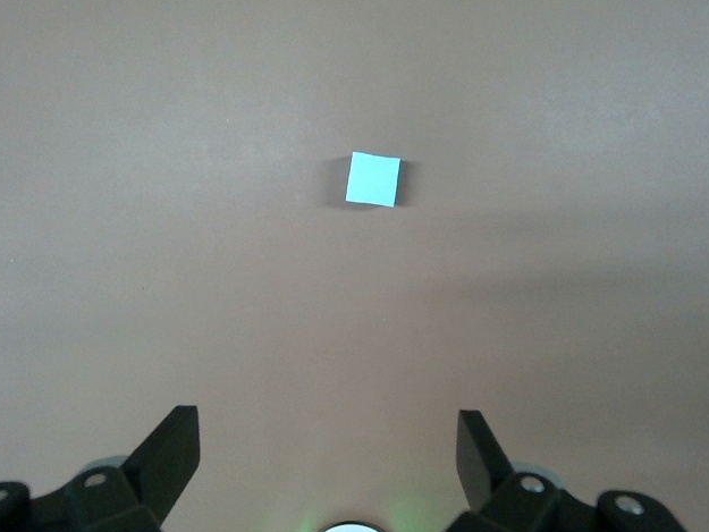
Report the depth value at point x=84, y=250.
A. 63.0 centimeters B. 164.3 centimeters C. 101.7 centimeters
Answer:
A. 63.0 centimeters
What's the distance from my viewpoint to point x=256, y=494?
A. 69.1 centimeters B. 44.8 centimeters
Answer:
A. 69.1 centimeters
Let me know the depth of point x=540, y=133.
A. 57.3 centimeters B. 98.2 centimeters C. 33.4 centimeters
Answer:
A. 57.3 centimeters
